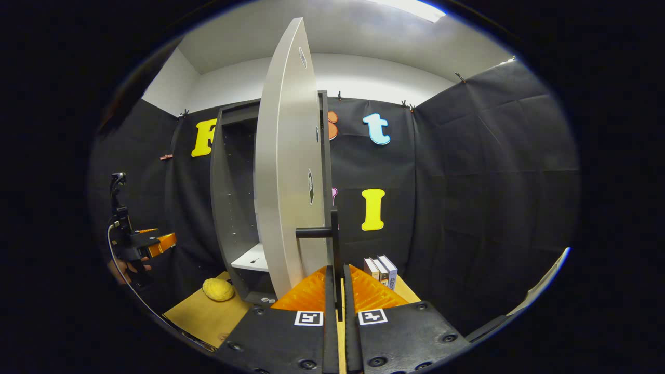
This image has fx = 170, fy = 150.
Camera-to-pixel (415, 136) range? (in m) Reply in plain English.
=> 0.923m from the camera.
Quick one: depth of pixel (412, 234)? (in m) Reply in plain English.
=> Its depth is about 0.934m.
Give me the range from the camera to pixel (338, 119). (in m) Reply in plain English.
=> 0.875m from the camera.
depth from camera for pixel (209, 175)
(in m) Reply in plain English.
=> I'd estimate 0.766m.
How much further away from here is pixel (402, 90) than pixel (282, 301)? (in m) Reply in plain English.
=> My estimate is 0.948m.
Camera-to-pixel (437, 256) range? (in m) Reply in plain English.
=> Depth: 0.713m.
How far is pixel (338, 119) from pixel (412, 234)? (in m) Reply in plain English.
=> Just about 0.907m.
